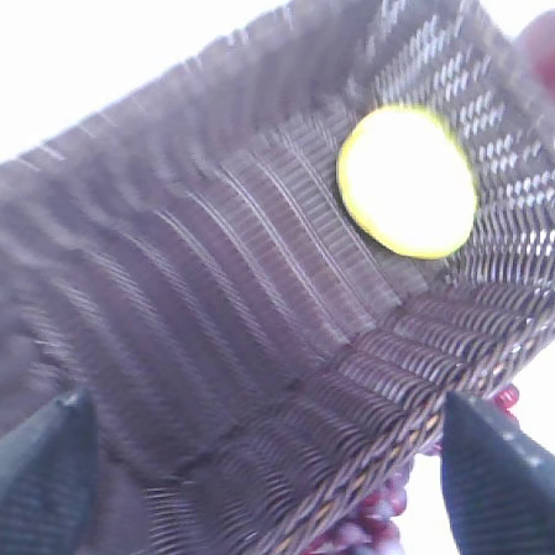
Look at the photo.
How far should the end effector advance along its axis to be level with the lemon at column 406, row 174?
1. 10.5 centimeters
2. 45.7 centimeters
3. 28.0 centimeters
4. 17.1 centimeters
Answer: 3
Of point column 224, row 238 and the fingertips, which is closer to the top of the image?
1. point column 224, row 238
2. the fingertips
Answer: 1
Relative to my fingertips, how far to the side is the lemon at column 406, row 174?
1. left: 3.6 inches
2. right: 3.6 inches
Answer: 2
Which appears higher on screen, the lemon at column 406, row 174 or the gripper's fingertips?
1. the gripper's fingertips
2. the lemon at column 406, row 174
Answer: 2
